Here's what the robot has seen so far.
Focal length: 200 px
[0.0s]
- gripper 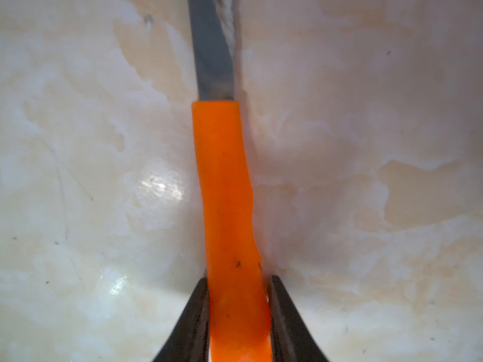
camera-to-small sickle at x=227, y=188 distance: 8 centimetres
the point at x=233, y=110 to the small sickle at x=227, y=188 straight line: 3 centimetres
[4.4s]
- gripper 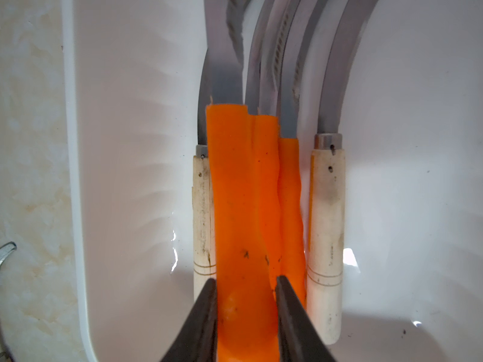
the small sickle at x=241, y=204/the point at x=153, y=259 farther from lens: the point at x=153, y=259
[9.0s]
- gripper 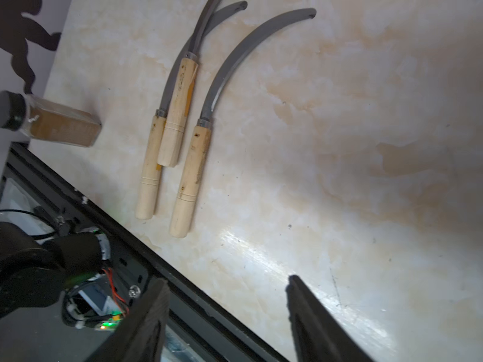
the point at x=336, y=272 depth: 21 centimetres
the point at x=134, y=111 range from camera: 30 centimetres
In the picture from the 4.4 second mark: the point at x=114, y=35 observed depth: 12 centimetres
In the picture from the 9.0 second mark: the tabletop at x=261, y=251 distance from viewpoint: 23 centimetres
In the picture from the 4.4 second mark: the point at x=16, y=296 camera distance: 27 centimetres
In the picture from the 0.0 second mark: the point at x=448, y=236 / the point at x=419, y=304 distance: 4 centimetres
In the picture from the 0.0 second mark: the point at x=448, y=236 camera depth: 9 centimetres
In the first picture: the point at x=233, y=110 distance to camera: 7 centimetres
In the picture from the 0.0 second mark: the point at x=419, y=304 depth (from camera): 10 centimetres
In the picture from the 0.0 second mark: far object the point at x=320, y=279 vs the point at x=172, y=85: the point at x=320, y=279
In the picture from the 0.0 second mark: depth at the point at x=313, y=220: 9 centimetres
